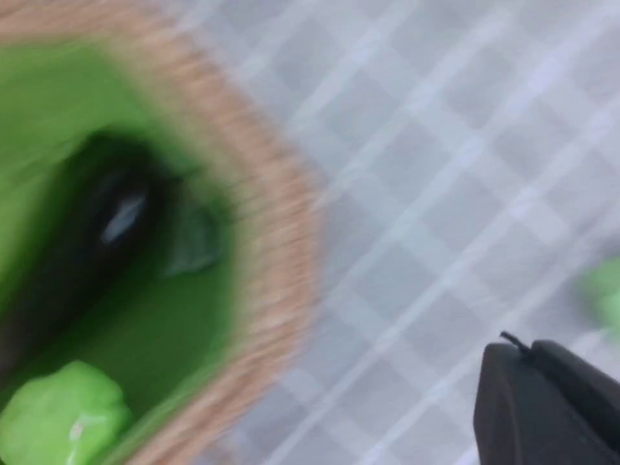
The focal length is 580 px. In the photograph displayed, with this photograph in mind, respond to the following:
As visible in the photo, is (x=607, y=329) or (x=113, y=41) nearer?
(x=113, y=41)

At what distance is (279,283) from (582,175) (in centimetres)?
19.6

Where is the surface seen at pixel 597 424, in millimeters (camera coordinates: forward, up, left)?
(90, -29, -43)

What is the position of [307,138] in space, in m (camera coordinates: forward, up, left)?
(0.316, 0.051, 0.002)

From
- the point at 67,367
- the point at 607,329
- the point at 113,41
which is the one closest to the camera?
the point at 113,41

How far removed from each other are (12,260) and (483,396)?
0.229 metres

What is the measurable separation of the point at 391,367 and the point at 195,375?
0.488 ft

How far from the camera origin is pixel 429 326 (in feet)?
1.036

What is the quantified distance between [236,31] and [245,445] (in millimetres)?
228

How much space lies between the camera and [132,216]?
26.3cm

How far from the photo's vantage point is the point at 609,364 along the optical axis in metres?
0.311

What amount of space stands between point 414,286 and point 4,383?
0.208 metres

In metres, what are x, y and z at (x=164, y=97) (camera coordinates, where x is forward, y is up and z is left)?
(0.191, 0.044, 0.048)

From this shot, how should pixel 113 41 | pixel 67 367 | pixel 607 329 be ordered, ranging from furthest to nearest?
pixel 607 329
pixel 67 367
pixel 113 41

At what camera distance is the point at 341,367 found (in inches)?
12.59

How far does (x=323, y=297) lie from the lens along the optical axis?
318 mm

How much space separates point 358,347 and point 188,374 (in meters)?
0.135

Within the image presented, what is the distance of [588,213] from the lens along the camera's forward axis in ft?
1.011

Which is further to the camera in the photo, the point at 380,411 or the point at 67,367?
the point at 380,411

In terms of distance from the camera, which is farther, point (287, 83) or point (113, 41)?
point (287, 83)

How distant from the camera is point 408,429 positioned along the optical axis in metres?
0.319

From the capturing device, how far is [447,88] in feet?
1.018

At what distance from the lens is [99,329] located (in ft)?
0.860
